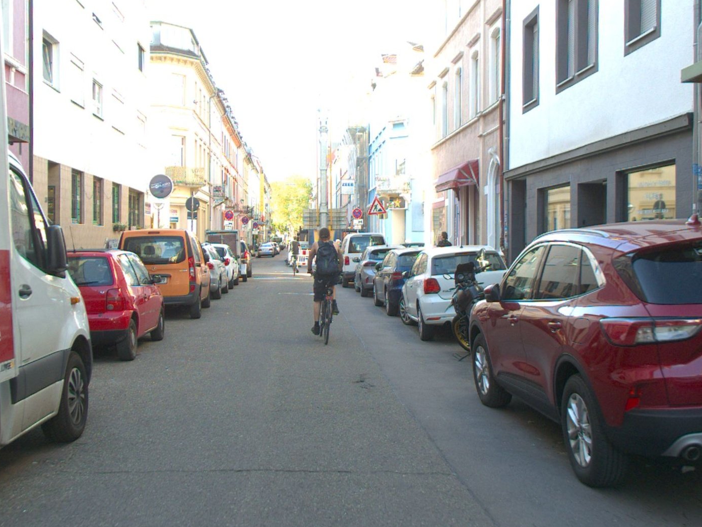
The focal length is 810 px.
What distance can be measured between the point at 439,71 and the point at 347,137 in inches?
1198

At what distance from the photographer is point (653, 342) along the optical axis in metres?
4.91

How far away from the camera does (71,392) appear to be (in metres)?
6.19

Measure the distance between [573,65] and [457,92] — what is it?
11737 millimetres

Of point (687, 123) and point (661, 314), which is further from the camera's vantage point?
point (687, 123)

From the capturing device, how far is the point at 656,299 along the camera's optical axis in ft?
15.9

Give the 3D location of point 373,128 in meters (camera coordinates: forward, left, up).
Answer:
(58.89, -1.65, 9.33)

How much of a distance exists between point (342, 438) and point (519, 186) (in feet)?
52.9

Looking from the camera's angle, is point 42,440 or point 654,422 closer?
point 654,422

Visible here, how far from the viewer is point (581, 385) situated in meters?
5.68

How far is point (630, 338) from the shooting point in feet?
16.4

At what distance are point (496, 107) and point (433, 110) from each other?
11054 millimetres

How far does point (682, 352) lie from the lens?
15.9 ft

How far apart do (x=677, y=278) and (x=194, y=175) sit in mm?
46630

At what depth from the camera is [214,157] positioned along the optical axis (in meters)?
62.2

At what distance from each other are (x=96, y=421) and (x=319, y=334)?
6.28 metres

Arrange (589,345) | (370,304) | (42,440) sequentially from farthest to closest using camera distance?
(370,304), (42,440), (589,345)

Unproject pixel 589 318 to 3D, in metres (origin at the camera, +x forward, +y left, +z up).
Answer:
(5.46, -1.58, -0.34)

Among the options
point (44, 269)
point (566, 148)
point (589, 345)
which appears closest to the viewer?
point (589, 345)

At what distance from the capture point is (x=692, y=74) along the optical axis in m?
11.0

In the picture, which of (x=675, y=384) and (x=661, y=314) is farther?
(x=661, y=314)

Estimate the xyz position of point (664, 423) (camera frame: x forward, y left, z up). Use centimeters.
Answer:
(480, -181, -88)

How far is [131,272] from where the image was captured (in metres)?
11.4
